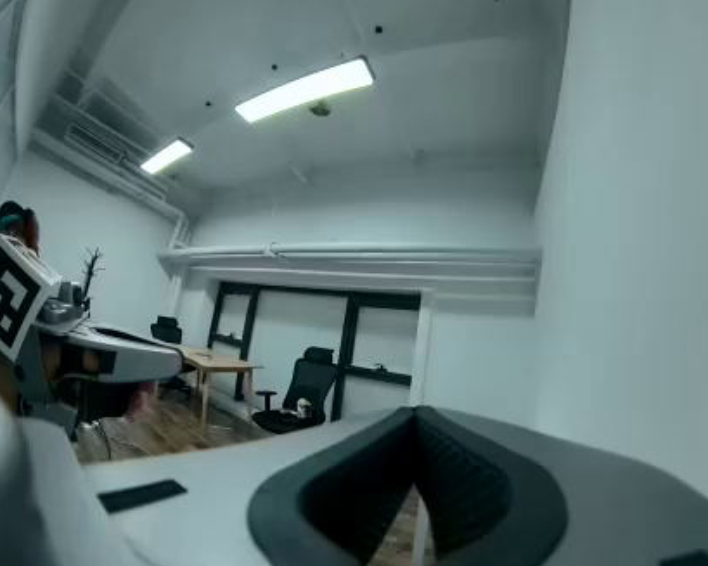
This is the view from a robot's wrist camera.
1. How far apart, point to point, are the spot at (308,203) and the spot at (274,347)?
A: 199 centimeters
B: 368 centimeters
A
2. The spot at (447,64) or the spot at (295,383): which one is farther away from the camera?
A: the spot at (447,64)
B: the spot at (295,383)
B
3. What's the camera's distance to the spot at (248,184)?
A: 417 centimeters
B: 709 centimeters
A
4. Estimate the distance between the camera and the spot at (274,347).
A: 365 centimeters
B: 554 centimeters
A
5. Compared to the spot at (308,203), how much farther from the lens is the spot at (251,218)?
A: 209 centimeters
B: 52 centimeters
C: 416 centimeters
D: 105 centimeters
B
6. i need the depth for the spot at (357,244)
A: 232 centimeters
B: 86 centimeters
C: 53 centimeters
D: 142 centimeters
A
7. Measure how far the spot at (251,218) and the spot at (248,184) are from each other.
A: 43 centimeters
B: 71 centimeters
B
8. Straight-line distance, the spot at (447,64) to the spot at (357,244)?
A: 252 centimeters
B: 109 centimeters
C: 72 centimeters
D: 166 centimeters
D
